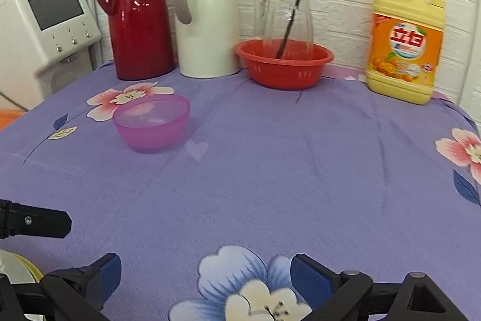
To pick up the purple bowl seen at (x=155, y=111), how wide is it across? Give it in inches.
around 3.7 in
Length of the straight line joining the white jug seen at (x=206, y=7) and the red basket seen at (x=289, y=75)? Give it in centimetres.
around 19.2 cm
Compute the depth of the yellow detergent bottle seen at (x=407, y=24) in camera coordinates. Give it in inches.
around 15.0 in
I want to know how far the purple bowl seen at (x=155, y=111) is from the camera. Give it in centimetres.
around 41.0 cm
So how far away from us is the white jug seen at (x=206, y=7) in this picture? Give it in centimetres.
around 47.5 cm
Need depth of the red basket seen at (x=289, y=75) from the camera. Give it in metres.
around 0.469 m
